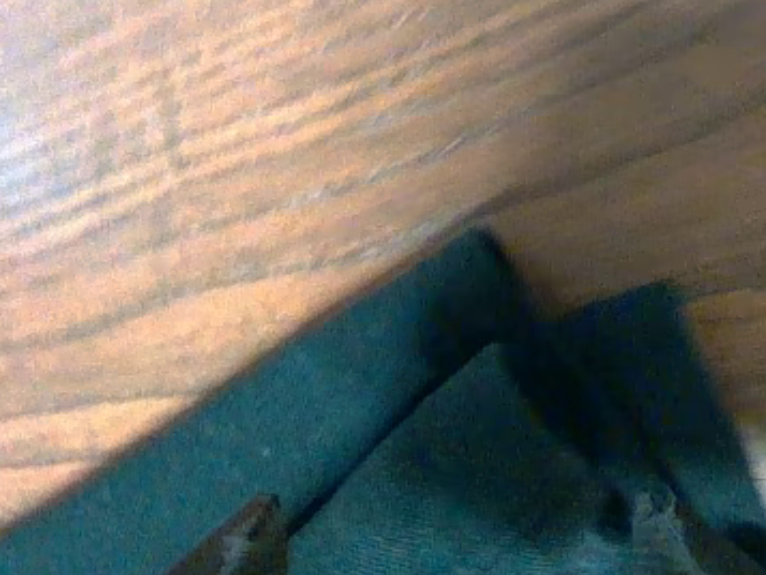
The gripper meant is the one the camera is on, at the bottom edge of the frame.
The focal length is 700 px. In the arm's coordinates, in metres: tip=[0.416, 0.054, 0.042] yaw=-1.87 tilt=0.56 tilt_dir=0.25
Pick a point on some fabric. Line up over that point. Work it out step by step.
Fabric: at (492, 449)
Where the gripper would land: (527, 477)
Error right in the image: about -0.007 m
Error up in the image: about 0.005 m
Image right, in the arm's axes = (cos(yaw), sin(yaw)) = (cos(-1.87), sin(-1.87)) = (-0.295, -0.956)
Image up, in the arm's axes = (-sin(yaw), cos(yaw)) = (0.956, -0.295)
Move = error right * image right + error up * image up = -0.007 * (-0.295, -0.956) + 0.005 * (0.956, -0.295) = (0.007, 0.005) m
Target = tip + move = (0.416, 0.054) + (0.007, 0.005) = (0.423, 0.059) m
Length of the move = sqrt(0.007^2 + 0.005^2) = 0.009 m
Lined up already (within 0.02 m)? 0.009 < 0.02, so yes
